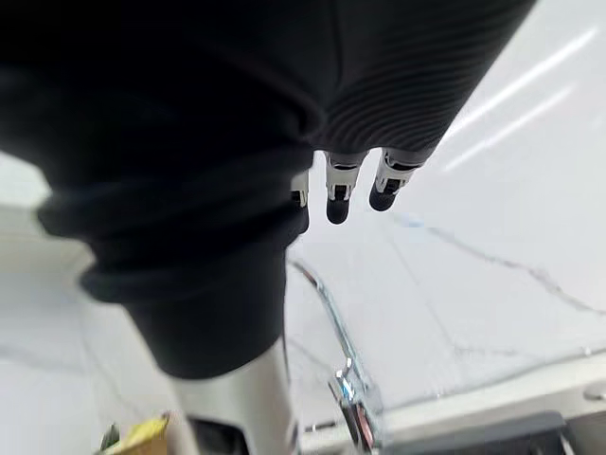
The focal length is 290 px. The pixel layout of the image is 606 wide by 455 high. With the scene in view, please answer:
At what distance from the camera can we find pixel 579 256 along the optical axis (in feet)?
1.109

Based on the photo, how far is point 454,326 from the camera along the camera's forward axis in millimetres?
409

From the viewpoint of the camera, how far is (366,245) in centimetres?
47.9

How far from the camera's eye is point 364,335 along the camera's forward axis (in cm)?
48.0

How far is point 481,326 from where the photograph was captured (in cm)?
39.1

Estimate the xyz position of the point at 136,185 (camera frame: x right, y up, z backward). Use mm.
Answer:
(-23, 8, -42)

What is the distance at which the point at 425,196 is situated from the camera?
432 mm

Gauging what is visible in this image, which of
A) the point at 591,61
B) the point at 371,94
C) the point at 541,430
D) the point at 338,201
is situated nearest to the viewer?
the point at 371,94

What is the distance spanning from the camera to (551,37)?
34.8cm

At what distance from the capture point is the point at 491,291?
1.263ft

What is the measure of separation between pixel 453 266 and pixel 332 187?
324 millimetres

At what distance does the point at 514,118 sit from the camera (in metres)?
0.373

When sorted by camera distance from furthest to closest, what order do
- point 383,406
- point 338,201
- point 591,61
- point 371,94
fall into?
point 383,406
point 591,61
point 338,201
point 371,94

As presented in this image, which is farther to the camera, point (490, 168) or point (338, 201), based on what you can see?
point (490, 168)

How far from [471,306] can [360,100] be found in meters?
0.421

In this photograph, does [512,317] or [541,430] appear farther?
[512,317]

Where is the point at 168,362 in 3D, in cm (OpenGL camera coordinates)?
(-2.7, -2.6, -6.0)

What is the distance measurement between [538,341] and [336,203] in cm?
36.1

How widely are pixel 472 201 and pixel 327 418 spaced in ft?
1.424

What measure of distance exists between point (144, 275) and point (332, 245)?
1.554ft

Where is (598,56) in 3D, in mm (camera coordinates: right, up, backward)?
(361, 217, -327)

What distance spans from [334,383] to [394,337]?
0.446ft
